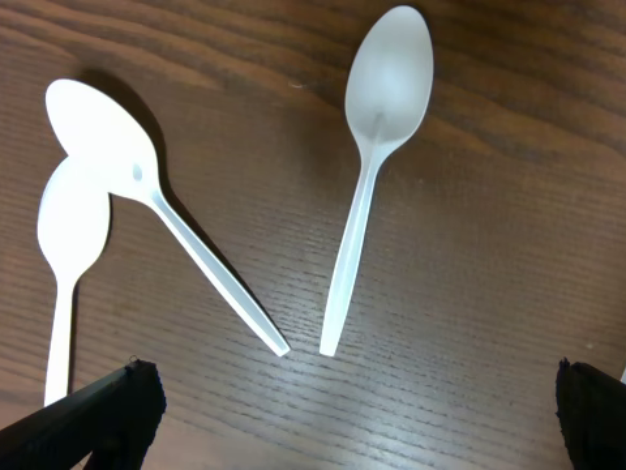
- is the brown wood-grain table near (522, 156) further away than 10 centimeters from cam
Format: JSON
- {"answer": true}
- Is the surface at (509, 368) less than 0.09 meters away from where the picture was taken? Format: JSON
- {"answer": false}
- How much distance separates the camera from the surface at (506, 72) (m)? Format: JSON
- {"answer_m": 0.189}
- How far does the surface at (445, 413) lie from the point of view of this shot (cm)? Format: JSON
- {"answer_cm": 21.8}
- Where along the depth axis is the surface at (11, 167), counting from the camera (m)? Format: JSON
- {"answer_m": 0.234}
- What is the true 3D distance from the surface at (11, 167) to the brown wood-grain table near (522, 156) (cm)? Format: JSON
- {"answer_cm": 25.9}
